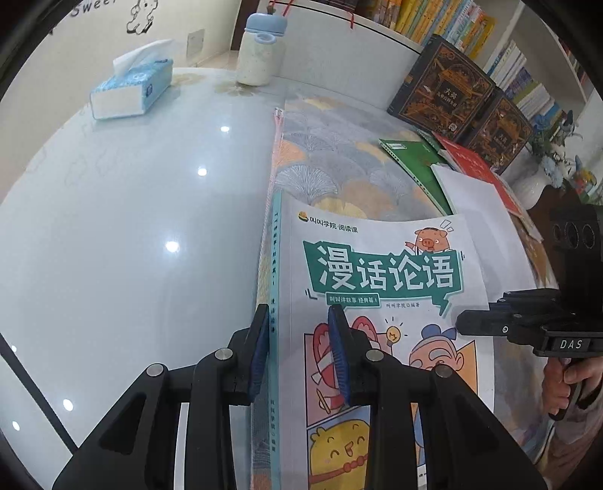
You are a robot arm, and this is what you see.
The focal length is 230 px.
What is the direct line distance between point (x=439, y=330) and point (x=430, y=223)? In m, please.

around 0.094 meters

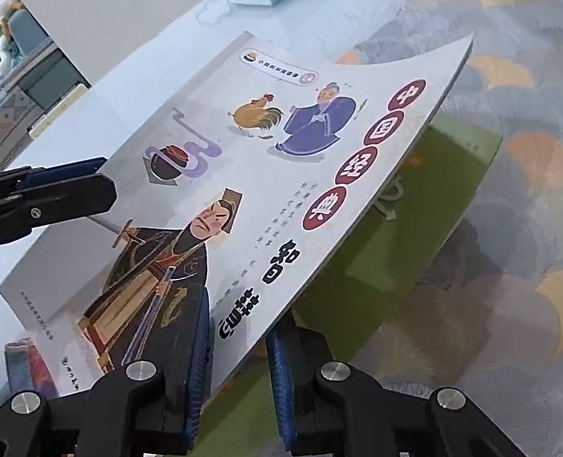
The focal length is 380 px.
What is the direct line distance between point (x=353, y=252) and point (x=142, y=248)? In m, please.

around 0.101 meters

